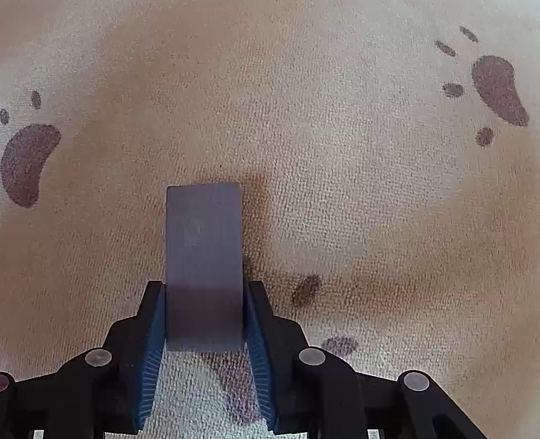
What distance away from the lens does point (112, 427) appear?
0.06 m

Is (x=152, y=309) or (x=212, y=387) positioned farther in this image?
(x=212, y=387)

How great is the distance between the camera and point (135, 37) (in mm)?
150

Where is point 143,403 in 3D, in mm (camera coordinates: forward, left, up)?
(69, 28, -44)

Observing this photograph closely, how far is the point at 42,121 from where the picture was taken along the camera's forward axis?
5.63 inches

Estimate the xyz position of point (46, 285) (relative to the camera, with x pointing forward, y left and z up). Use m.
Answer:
(0.129, 0.097, -0.031)

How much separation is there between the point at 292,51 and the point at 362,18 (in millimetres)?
45

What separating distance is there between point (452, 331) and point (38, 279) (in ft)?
0.59

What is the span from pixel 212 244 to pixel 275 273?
0.03 meters

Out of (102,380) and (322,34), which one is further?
(322,34)

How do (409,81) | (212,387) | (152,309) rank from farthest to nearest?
(409,81)
(212,387)
(152,309)

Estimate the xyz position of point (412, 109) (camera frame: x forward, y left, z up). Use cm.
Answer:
(14.2, -6.6, 4.7)

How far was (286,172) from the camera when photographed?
13.7cm

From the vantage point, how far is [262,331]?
94 millimetres

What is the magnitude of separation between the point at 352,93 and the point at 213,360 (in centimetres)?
12.4

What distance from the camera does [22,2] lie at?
6.39 inches

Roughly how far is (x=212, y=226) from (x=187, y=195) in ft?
0.05

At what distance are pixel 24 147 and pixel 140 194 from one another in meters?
0.07

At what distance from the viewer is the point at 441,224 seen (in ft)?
0.44

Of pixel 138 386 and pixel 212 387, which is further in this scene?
pixel 212 387

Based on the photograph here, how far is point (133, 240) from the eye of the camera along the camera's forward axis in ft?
0.43

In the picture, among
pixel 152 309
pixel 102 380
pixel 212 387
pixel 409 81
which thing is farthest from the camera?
pixel 409 81

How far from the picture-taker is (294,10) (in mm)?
152
